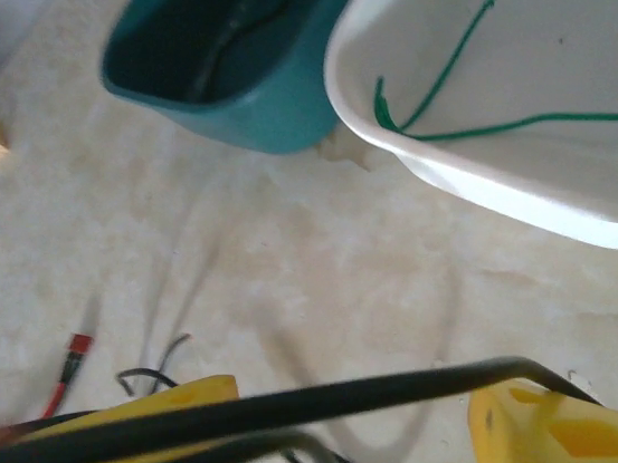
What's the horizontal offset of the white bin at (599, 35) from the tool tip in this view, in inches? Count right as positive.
4.4

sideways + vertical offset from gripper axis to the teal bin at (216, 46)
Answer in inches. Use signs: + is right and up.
[-3.9, 2.2]

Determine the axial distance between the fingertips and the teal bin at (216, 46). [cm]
28.0

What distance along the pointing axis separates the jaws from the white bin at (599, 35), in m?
0.148

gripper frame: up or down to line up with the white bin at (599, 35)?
up

